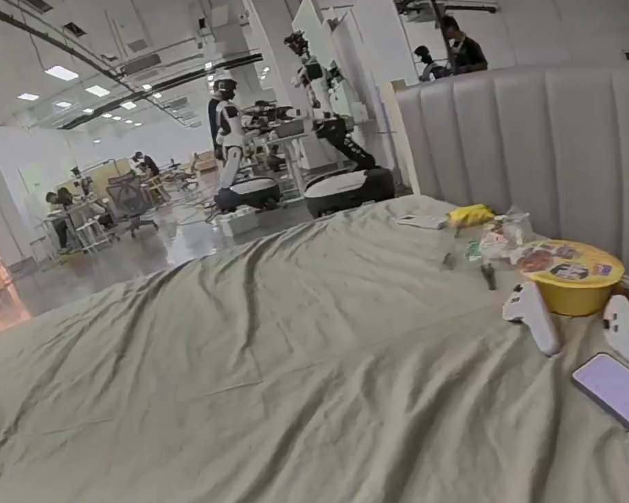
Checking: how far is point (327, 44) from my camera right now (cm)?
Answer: 393.1 centimeters.
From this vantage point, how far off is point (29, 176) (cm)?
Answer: The depth is 619.5 centimeters.
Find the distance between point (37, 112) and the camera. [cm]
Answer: I'd estimate 635.6 centimeters.
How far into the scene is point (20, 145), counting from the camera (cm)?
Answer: The camera is 614.9 centimeters from point (20, 145).
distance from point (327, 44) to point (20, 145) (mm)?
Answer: roughly 6190 millimeters
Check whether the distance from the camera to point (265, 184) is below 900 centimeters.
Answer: Yes.
